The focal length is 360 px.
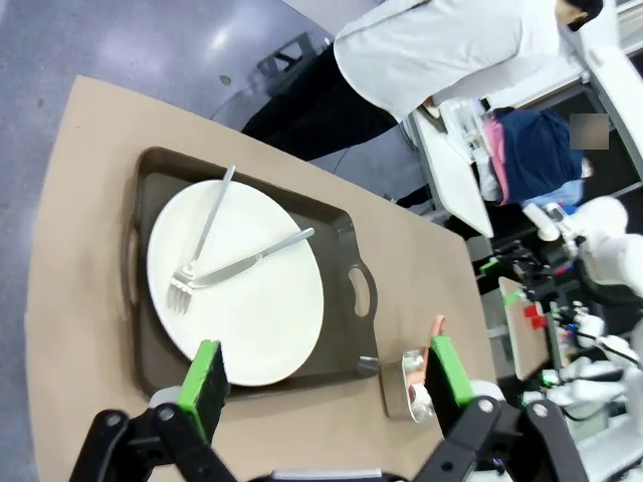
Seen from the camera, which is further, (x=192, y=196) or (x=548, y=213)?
(x=548, y=213)

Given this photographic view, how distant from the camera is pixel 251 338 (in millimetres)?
419

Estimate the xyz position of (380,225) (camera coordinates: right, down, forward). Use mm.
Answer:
(127, -45, 774)

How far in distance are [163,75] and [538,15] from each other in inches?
62.86

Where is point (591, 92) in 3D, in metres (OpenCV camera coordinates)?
(3.198, -1.820, 3.191)

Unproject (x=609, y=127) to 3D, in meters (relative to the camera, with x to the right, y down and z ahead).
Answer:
(3.166, -1.313, 2.952)

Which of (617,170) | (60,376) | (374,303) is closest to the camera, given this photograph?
(60,376)

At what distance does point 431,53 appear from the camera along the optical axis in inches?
33.41

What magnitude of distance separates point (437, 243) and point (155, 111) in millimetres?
804

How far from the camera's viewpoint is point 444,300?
0.906m

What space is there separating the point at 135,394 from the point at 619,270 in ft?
2.556

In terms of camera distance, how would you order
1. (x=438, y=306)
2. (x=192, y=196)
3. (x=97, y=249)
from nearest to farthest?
(x=97, y=249) < (x=192, y=196) < (x=438, y=306)

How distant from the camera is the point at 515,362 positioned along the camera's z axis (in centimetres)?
175.2

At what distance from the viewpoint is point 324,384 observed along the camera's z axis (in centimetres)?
46.6

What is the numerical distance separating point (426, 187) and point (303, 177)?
7.298 feet

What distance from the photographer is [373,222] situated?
75.4 centimetres

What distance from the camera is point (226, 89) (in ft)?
6.052

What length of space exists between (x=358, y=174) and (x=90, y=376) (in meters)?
2.482

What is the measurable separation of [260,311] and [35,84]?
1.391 meters

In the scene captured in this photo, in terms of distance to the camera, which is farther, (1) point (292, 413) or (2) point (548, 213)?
(2) point (548, 213)

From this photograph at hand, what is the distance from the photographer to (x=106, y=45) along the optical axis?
51.82 inches

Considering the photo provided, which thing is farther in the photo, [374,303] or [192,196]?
[374,303]

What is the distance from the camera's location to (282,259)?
19.77 inches
